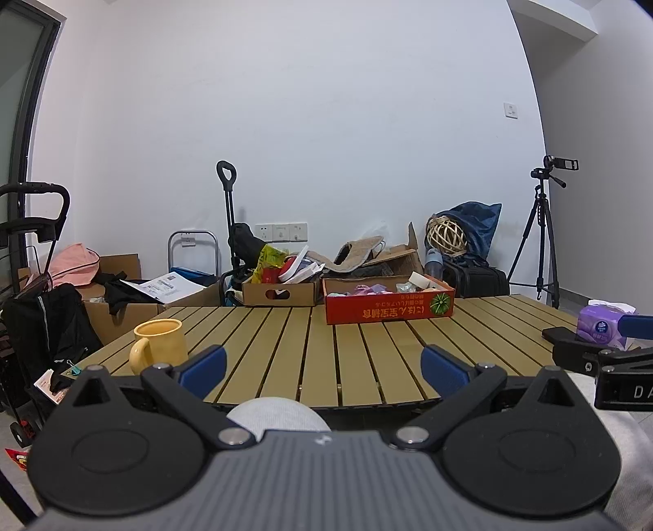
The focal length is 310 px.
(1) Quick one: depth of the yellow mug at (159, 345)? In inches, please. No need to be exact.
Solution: 17 inches.
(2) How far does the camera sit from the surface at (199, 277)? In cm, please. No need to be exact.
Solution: 135 centimeters.
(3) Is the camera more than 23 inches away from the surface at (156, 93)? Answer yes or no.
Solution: Yes.
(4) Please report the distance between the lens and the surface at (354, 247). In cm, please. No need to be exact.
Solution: 114 centimeters.
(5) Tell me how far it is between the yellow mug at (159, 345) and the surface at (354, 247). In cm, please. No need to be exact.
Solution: 82 centimeters.
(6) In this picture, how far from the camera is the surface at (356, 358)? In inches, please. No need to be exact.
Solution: 21 inches.
